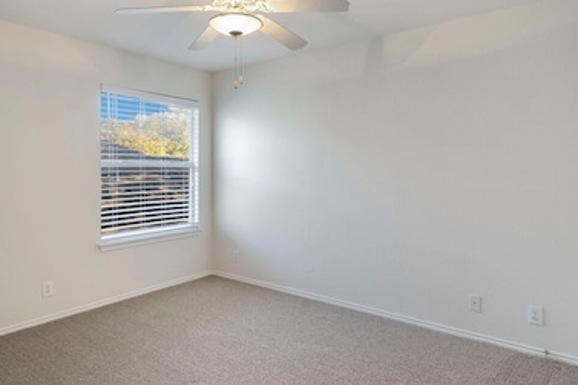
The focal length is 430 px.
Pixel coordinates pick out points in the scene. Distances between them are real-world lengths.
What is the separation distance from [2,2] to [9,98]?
753mm

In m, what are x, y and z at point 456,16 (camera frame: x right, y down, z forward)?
(1.24, -1.32, 3.18)

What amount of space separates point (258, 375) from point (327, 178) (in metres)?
1.90

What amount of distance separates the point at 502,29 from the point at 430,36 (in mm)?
516

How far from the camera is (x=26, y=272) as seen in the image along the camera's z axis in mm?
3374

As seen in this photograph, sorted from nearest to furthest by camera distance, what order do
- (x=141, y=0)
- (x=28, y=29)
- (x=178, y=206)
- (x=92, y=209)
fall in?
(x=141, y=0) → (x=28, y=29) → (x=92, y=209) → (x=178, y=206)

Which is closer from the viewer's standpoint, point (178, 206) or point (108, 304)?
point (108, 304)

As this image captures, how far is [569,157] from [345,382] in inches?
80.9

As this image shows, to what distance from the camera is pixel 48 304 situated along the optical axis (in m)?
3.53

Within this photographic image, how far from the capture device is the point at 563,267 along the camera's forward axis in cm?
300

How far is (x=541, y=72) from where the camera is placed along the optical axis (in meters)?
2.96

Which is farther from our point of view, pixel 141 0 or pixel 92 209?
pixel 92 209

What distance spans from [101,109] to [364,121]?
2.40 m

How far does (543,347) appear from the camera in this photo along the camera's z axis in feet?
10.2

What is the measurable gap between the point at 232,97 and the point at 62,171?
76.6 inches

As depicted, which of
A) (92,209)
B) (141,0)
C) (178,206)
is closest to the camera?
(141,0)

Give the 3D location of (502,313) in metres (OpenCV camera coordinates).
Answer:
(1.53, 0.86, 3.25)

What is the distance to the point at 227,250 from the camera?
4896 mm

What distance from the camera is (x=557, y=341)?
10.0 ft

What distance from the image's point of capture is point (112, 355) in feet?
9.69

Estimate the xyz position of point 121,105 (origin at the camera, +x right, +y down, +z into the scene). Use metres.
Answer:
(-1.63, -0.86, 4.01)

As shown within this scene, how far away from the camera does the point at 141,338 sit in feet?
10.6
